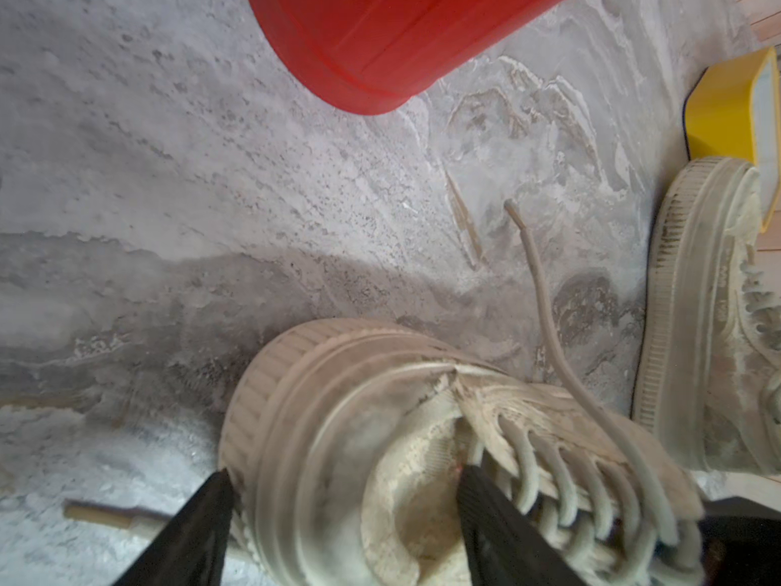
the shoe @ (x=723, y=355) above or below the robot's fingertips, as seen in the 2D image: above
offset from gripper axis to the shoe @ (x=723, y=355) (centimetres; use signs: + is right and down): [28.1, 6.6]
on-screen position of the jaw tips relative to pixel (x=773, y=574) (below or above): above
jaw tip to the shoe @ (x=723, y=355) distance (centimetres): 32.1
